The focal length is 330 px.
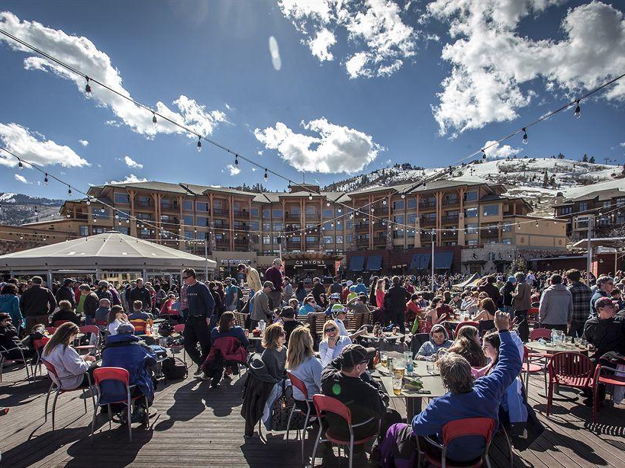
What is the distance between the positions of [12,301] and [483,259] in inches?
1438

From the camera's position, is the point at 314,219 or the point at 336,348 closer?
the point at 336,348

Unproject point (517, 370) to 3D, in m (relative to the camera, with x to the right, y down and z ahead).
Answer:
(1.78, 1.19, 2.89)

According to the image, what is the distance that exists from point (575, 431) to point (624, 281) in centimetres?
1142

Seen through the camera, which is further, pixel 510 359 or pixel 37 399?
pixel 37 399

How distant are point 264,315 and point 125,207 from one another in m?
38.5

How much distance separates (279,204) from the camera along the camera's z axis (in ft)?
161

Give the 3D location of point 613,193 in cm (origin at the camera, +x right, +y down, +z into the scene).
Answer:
(3795, -515, 4195)

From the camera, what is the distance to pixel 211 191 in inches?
1755

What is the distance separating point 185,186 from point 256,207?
10.2 meters

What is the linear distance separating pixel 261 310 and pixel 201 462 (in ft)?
13.4

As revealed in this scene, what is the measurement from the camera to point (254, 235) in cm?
4746

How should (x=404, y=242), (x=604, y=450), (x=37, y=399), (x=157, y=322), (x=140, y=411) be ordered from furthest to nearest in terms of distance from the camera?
(x=404, y=242) > (x=157, y=322) > (x=37, y=399) > (x=140, y=411) > (x=604, y=450)

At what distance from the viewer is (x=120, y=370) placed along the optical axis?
4040mm

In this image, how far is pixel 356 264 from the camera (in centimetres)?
4254

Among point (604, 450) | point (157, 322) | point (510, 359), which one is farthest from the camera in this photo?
point (157, 322)

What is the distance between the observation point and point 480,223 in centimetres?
3840

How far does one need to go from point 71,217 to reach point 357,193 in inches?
1371

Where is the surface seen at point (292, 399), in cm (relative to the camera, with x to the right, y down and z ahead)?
(-27, 229, 458)

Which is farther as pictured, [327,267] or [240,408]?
[327,267]

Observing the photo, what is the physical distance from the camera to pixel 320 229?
159 feet

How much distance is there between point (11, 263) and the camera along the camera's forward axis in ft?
34.7

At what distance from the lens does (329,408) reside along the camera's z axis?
10.2 ft
